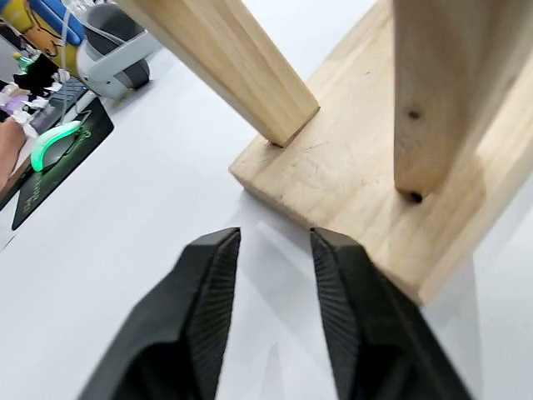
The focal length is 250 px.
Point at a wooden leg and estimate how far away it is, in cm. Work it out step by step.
Location: (213, 35)
Edge pixels: (199, 76), (252, 17)
Span in the image = sqrt((252 - 199)**2 + (76 - 17)**2) = 79 px
Physical span ~ 3.6 cm
Depth = focal length * physical span / span in the image = 250 * 3.6 / 79 = 11.4 cm
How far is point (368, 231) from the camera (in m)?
0.107
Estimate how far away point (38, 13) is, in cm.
45.4
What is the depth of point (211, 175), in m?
0.228
